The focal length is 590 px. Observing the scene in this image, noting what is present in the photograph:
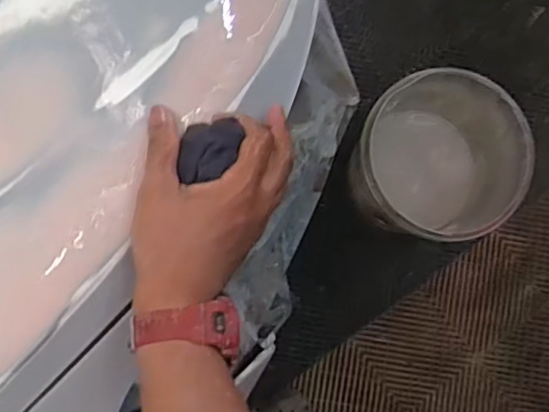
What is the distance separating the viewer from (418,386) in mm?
1263

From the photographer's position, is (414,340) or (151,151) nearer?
(151,151)

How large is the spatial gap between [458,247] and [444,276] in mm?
72

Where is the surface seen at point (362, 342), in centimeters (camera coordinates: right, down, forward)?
(19.3, 30.0, 129.2)

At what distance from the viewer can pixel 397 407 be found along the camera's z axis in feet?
4.120

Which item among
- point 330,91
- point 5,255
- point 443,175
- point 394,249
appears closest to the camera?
point 5,255

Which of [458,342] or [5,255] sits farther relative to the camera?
[458,342]

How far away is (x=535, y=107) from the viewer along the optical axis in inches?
49.93

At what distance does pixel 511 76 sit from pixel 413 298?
540 mm

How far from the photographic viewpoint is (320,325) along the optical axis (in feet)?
4.208

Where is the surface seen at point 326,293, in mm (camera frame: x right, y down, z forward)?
(114, 193, 1291)

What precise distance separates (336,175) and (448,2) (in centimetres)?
49.6

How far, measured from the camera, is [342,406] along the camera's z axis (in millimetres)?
1261

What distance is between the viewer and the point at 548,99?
1275 mm

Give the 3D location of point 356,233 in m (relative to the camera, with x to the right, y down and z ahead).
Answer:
(0.182, 0.061, 1.298)

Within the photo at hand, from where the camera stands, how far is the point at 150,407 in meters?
0.373

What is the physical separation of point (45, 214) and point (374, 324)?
1010 mm

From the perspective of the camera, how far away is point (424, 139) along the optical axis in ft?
4.033

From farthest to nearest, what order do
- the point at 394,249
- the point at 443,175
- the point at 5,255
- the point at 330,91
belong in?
1. the point at 394,249
2. the point at 443,175
3. the point at 330,91
4. the point at 5,255

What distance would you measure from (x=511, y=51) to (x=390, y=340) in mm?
712

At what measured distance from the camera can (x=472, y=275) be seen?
131.2 centimetres

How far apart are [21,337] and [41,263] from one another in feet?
0.164

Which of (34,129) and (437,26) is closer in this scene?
(34,129)
